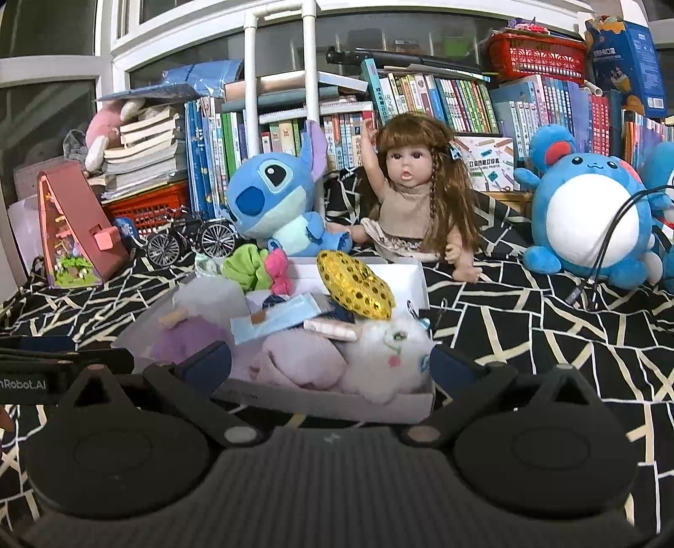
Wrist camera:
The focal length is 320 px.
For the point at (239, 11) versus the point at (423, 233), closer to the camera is the point at (423, 233).
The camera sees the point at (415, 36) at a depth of 62 cm.
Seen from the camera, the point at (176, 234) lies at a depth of 53 cm.
